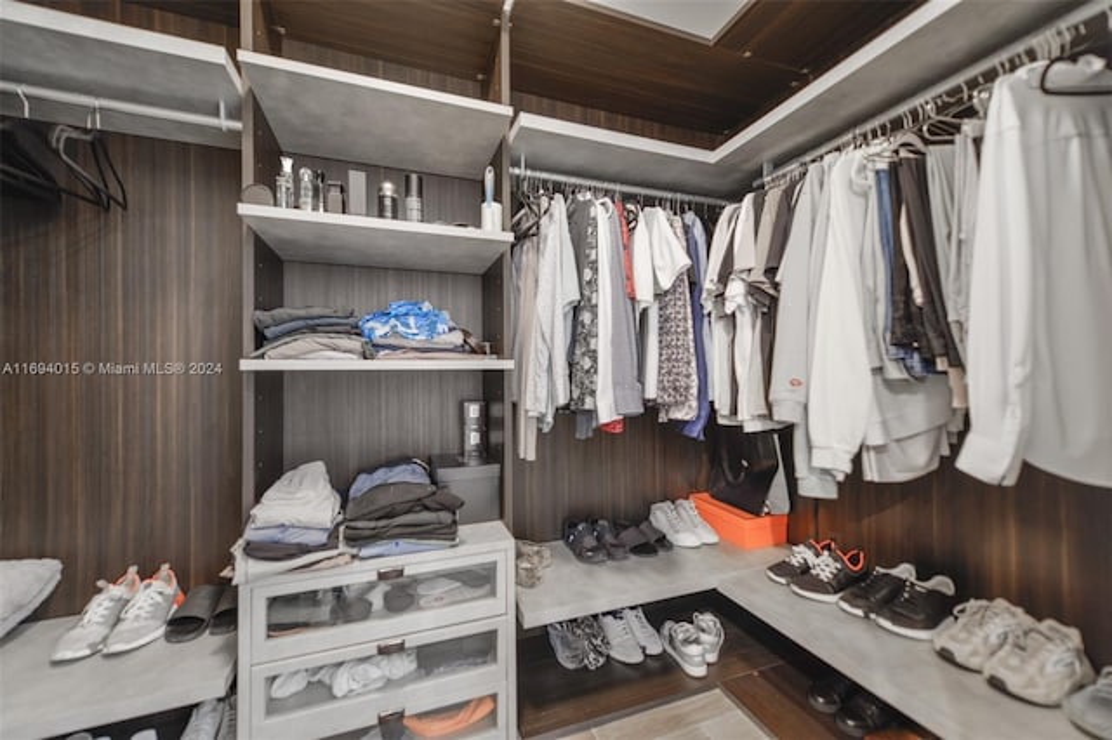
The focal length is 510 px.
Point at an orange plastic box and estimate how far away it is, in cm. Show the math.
Pixel: (741, 523)
Edges: (692, 501), (786, 541)
Size in pixels = sqrt((786 - 692)^2 + (541 - 501)^2) = 102 px
Actual size: about 31.3 cm
Distance = focal length * actual size / size in pixels = 510 * 31.3 / 102 = 156.5 cm
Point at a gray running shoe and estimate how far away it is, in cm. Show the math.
Pixel: (1041, 664)
Edges: (986, 674), (1088, 659)
Size in pixels = sqrt((1088 - 986)^2 + (674 - 659)^2) = 103 px
Actual size: about 18.9 cm
Distance = focal length * actual size / size in pixels = 510 * 18.9 / 103 = 93.6 cm
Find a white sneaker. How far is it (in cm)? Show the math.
Pixel: (98, 619)
Edges: (59, 660), (138, 567)
Size in pixels = sqrt((138 - 59)^2 + (660 - 567)^2) = 122 px
Actual size: about 25.7 cm
Distance = focal length * actual size / size in pixels = 510 * 25.7 / 122 = 107.4 cm
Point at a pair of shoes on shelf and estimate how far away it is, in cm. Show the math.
Pixel: (1015, 650)
Edges: (942, 626), (1092, 680)
Size in pixels = sqrt((1092 - 942)^2 + (680 - 626)^2) = 159 px
Actual size: about 30.1 cm
Distance = focal length * actual size / size in pixels = 510 * 30.1 / 159 = 96.5 cm
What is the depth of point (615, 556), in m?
1.45
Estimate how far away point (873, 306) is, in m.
1.07
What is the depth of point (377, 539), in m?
1.09
